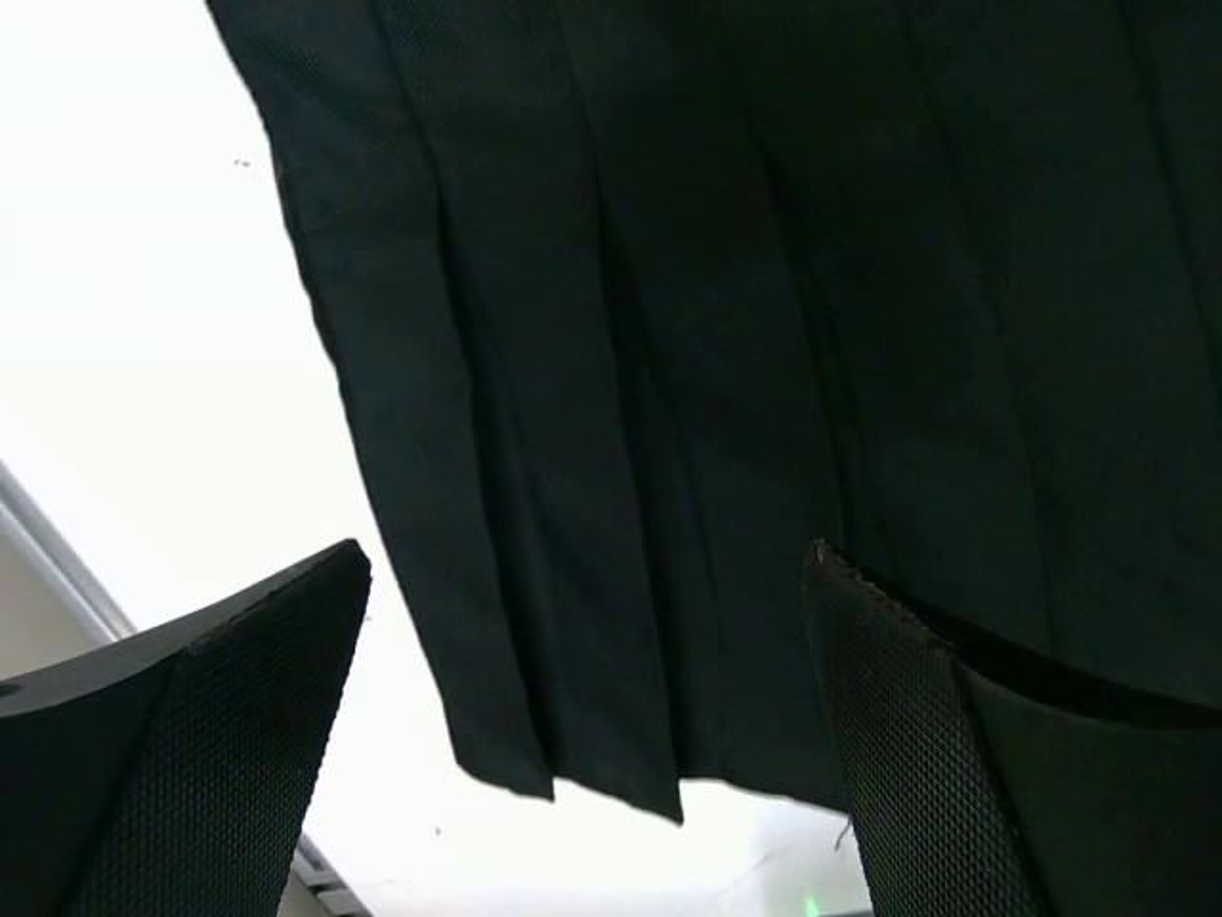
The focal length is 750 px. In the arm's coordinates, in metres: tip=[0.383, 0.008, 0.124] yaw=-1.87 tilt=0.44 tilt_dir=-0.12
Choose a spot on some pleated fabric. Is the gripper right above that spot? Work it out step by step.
Pleated fabric: pixel (764, 344)
Where the gripper would land: (617, 394)
Gap right in the image: about 0.043 m
Gap up in the image: about 0.017 m
Image right, in the arm's axes = (cos(yaw), sin(yaw)) = (cos(-1.87), sin(-1.87)) = (-0.295, -0.956)
Image up, in the arm's axes = (-sin(yaw), cos(yaw)) = (0.956, -0.295)
Move = gap right * image right + gap up * image up = 0.043 * (-0.295, -0.956) + 0.017 * (0.956, -0.295) = (0.004, -0.046) m
Goal = tip + move = (0.383, 0.008) + (0.004, -0.046) = (0.387, -0.038) m
Length of the move = sqrt(0.004^2 + (-0.046)^2) = 0.046 m
Lined up (within 0.02 m)? 0.046 >= 0.02, so no
